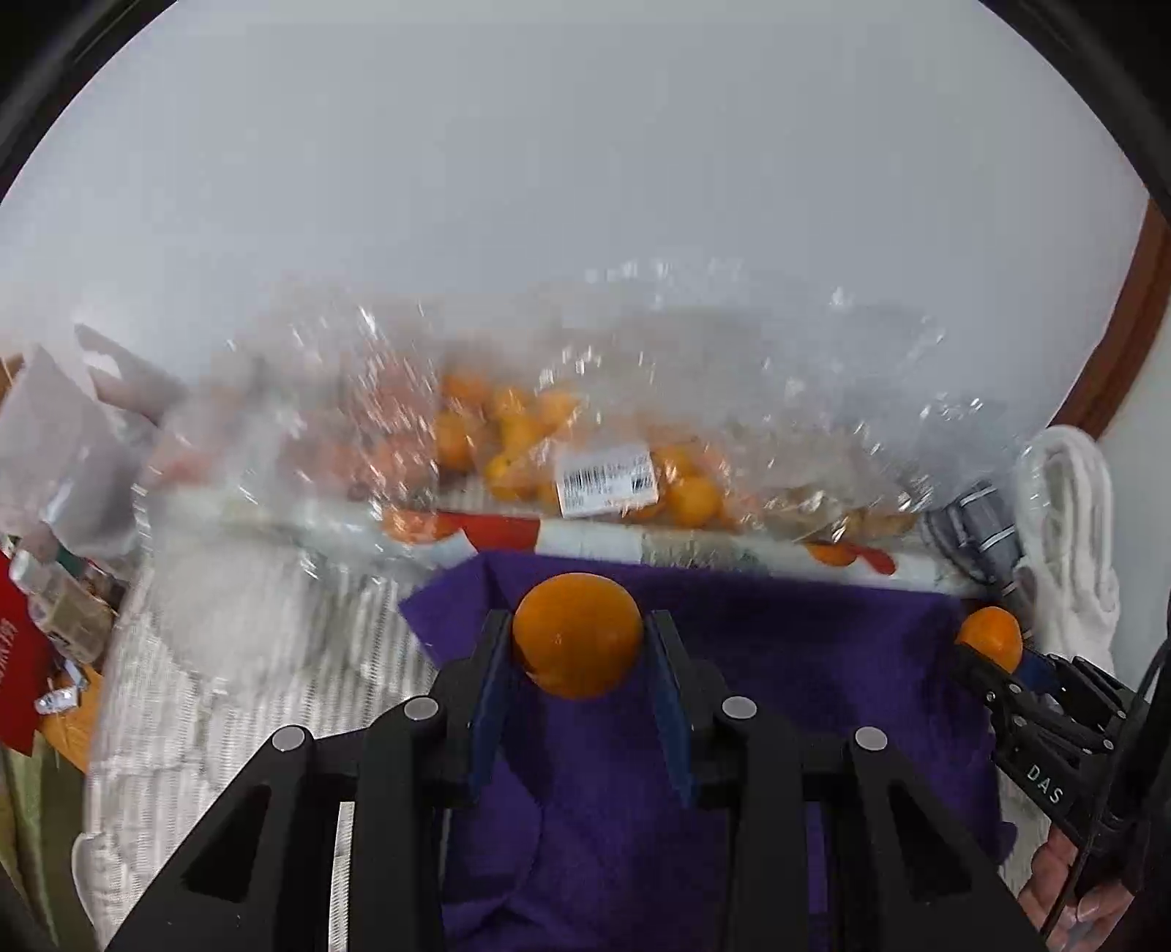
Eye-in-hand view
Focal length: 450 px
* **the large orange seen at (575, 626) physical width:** 31 millimetres
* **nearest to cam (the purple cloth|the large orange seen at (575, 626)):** the large orange
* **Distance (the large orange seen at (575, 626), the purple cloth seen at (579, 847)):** 132 millimetres
